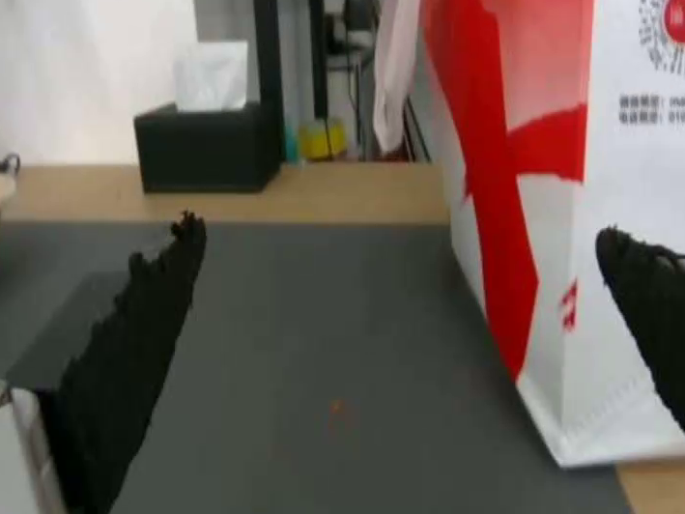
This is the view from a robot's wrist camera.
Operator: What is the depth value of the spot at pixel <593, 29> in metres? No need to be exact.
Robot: Approximately 0.23 m
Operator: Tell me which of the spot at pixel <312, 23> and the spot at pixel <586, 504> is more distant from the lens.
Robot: The spot at pixel <312, 23>
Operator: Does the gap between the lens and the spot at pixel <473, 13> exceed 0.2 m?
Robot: Yep
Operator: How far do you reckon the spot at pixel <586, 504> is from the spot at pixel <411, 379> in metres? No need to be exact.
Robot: Approximately 0.14 m
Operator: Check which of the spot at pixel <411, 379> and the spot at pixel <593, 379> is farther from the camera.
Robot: The spot at pixel <411, 379>
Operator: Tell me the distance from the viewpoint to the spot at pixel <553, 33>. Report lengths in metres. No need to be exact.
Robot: Approximately 0.24 m
